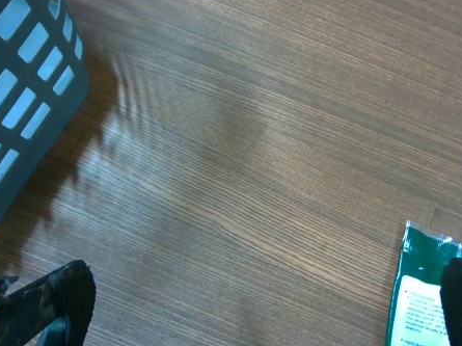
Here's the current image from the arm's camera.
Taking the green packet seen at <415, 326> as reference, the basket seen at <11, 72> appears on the left side in the photo.
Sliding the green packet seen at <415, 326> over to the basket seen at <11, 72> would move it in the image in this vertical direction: up.
